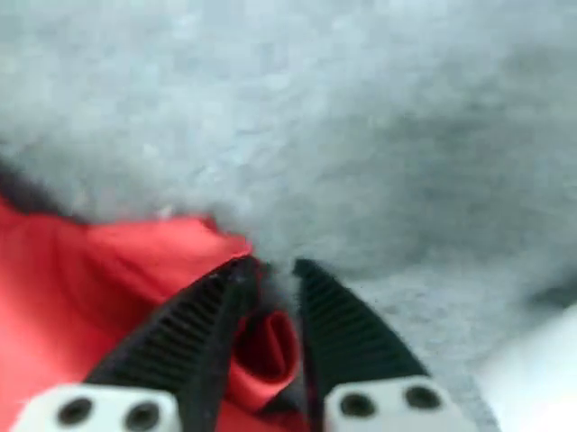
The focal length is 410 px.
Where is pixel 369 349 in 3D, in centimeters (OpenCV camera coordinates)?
(1.9, 3.1, 9.1)

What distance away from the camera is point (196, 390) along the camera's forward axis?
3.20 inches

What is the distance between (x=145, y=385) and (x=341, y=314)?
4.8 cm

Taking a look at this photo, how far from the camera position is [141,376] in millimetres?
83

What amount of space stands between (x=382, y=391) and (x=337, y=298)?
3.3 cm

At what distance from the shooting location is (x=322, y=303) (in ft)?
0.348

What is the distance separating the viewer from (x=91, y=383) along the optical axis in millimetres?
79

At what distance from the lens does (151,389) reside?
0.080 meters

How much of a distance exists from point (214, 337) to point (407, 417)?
0.147 ft

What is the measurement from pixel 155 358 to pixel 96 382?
1.2 centimetres

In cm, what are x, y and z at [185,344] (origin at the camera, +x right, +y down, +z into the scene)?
(-2.2, 3.0, 9.2)

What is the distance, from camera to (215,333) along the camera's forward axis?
0.317 ft

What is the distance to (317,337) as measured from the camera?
95 mm

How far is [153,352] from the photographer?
3.51 inches

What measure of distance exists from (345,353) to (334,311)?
0.047 feet

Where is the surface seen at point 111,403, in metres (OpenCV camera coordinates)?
(-0.030, 0.034, 0.073)

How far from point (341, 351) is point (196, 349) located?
3.2cm

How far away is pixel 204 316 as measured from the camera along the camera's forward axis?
0.330 ft
